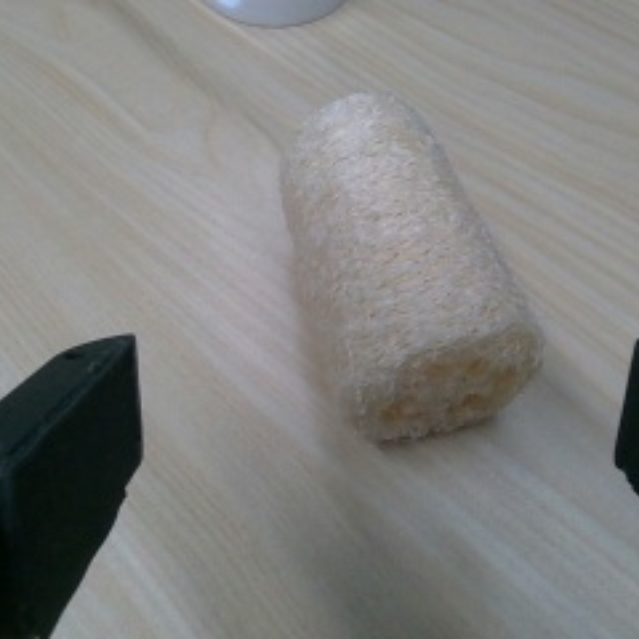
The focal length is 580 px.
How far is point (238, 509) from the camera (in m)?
0.144
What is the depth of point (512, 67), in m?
0.232
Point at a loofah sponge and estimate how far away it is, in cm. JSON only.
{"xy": [419, 312], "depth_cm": 11.7}
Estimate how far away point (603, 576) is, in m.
0.137
